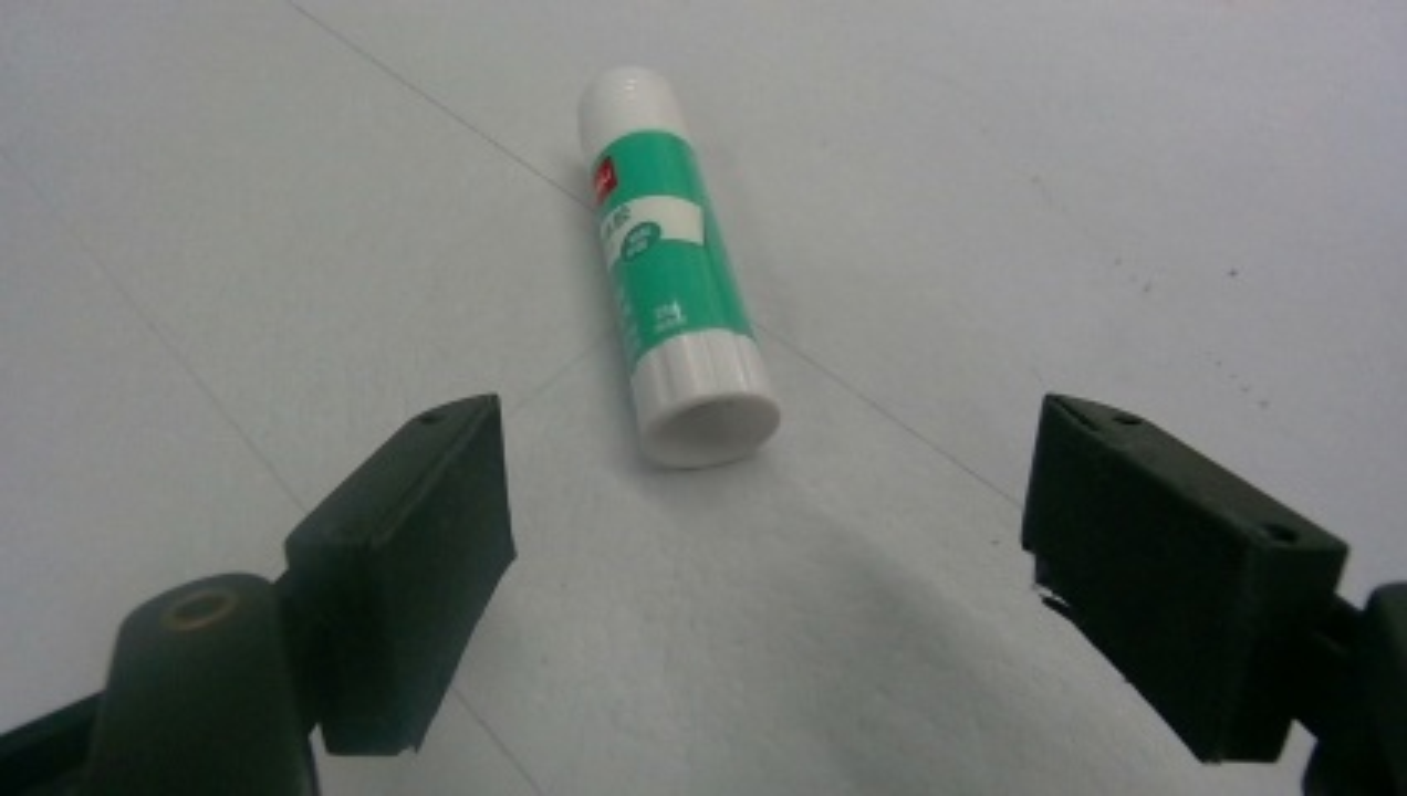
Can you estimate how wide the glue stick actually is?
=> ~2.3 cm
